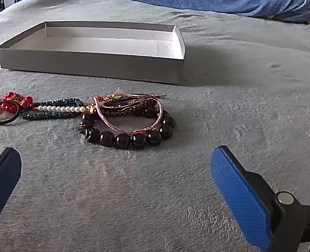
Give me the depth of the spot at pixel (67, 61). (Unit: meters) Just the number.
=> 0.307
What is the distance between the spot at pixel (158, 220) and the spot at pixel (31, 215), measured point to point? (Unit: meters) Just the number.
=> 0.089
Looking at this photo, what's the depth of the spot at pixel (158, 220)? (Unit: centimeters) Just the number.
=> 15.9
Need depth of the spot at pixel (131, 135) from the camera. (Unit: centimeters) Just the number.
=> 22.1
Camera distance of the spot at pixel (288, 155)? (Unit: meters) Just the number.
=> 0.221
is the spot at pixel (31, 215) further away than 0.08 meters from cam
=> yes
